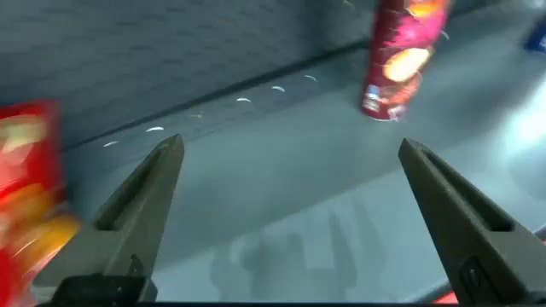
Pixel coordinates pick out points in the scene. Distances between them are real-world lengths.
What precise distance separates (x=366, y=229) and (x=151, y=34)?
30.1 cm

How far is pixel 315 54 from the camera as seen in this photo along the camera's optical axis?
1.302 ft

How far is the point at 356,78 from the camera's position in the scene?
1.459ft

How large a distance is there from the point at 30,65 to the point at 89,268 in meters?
0.30

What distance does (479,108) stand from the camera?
0.39m

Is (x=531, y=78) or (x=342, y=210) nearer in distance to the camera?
(x=342, y=210)

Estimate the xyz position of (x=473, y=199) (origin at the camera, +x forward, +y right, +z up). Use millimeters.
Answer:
(91, 66, -13)

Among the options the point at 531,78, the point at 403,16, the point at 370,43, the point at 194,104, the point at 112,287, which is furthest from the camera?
the point at 531,78

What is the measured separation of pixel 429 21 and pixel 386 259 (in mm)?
246

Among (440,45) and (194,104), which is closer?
(194,104)

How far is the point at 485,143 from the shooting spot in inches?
13.71

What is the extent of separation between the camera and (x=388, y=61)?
1.047 ft

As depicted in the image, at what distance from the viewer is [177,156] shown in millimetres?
122

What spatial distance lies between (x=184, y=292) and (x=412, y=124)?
13.54 inches

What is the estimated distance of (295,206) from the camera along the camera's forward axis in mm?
312

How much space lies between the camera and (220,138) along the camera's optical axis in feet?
1.29

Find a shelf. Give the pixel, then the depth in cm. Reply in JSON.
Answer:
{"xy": [290, 145], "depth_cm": 37.4}

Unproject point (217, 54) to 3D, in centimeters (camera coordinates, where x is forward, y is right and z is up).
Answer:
(33.5, -6.5, 12.6)
